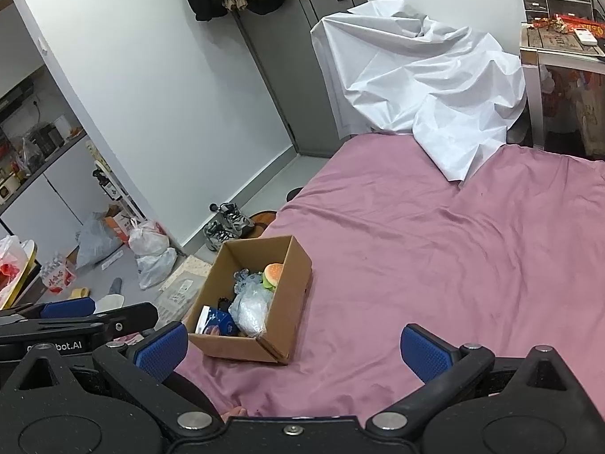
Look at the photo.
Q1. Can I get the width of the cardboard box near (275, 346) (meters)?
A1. 0.187 m.

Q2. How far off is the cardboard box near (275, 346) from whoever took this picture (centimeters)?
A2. 47.6 cm.

